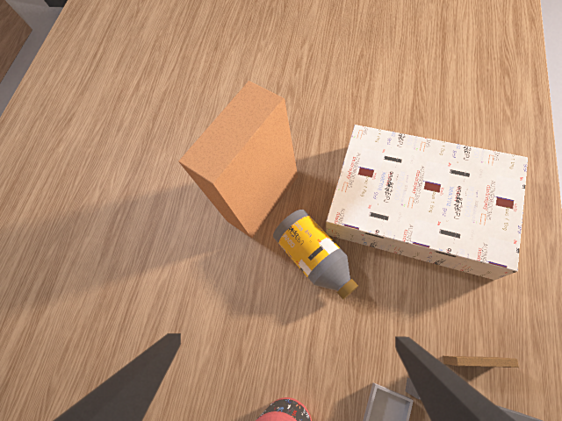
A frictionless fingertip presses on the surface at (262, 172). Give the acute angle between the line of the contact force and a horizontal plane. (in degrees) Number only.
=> 0
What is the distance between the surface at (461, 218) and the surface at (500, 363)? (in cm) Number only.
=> 18.6
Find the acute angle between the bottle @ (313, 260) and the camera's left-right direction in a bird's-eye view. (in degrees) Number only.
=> 51
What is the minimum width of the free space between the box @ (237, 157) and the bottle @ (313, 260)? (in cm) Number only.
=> 3.9
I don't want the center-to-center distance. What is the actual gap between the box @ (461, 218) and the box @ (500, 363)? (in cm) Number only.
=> 10.6
